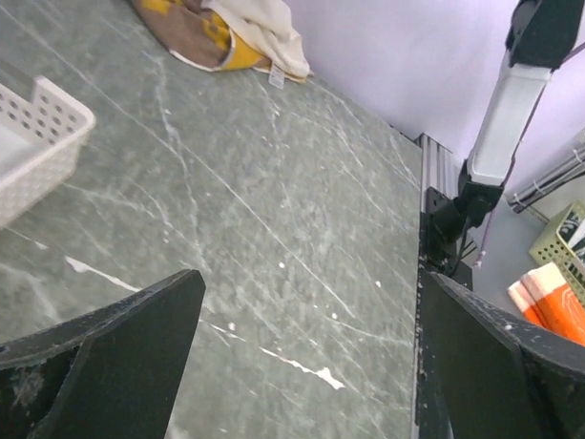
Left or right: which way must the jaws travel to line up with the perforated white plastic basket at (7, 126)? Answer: left
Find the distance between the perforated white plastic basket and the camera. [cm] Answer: roughly 42.3 cm
